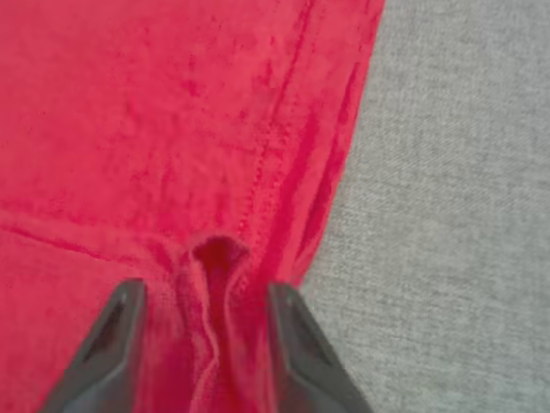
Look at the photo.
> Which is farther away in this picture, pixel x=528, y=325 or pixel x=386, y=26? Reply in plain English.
Probably pixel x=386, y=26.
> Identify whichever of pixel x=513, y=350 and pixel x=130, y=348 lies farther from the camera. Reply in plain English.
Pixel x=513, y=350, it's more distant.
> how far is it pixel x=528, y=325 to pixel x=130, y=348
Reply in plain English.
I'd say 3.7 inches.
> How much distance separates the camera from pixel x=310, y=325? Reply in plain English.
It's about 3.6 inches away.
